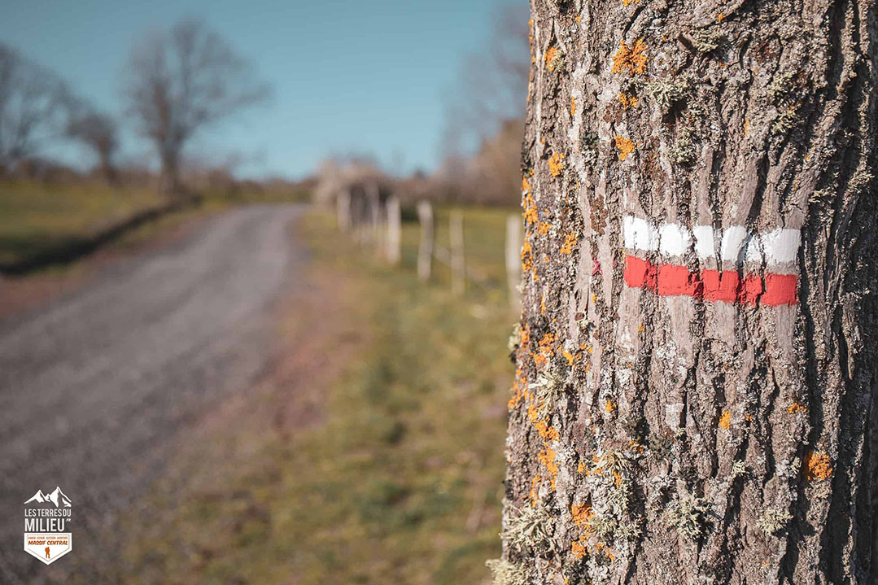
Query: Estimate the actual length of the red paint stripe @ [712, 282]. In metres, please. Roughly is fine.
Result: About 0.10 meters.
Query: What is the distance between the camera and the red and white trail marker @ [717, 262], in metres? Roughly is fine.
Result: About 0.41 meters.
